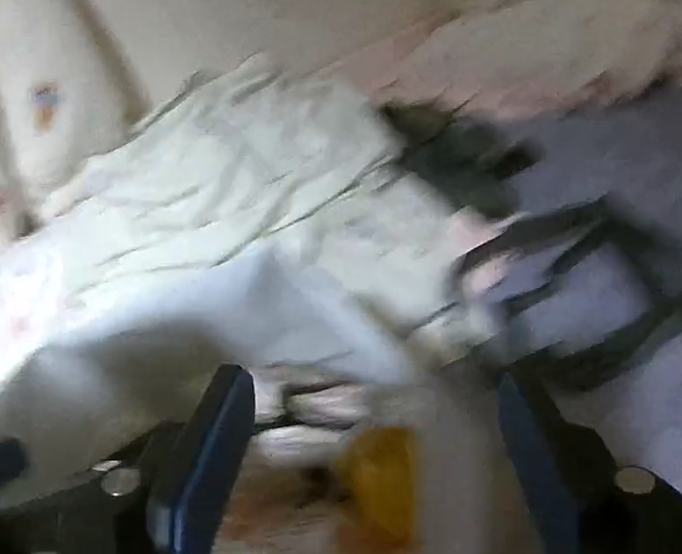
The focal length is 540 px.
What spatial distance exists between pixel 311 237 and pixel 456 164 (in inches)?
6.05

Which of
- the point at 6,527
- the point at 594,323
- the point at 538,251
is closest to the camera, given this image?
the point at 6,527

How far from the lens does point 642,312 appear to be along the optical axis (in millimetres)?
310

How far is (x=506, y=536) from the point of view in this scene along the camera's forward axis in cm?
24.4

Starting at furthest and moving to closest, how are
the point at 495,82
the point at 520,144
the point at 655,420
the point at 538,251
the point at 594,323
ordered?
the point at 495,82
the point at 520,144
the point at 538,251
the point at 594,323
the point at 655,420

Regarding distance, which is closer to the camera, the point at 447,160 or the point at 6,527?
the point at 6,527

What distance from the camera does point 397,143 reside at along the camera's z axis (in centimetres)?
45.6

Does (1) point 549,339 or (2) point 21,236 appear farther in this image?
(2) point 21,236

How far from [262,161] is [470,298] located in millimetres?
192

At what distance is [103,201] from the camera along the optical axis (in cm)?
44.8

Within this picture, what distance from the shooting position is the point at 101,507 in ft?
0.24

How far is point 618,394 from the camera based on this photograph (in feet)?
0.91

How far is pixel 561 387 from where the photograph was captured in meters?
0.30

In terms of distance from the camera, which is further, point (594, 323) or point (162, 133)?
point (162, 133)

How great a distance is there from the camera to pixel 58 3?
41.9 centimetres

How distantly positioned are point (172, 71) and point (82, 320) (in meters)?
0.30

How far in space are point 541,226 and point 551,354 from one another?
10.0 centimetres

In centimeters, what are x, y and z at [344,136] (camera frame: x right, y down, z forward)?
(0.2, -11.8, 44.5)

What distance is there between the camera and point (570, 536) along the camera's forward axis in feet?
0.24

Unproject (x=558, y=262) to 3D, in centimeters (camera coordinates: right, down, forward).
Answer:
(16.0, -0.9, 37.8)

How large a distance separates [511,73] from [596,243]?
0.936 ft

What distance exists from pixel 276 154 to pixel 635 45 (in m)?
0.40

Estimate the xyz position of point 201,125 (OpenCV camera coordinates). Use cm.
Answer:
(-12.2, -12.8, 44.3)
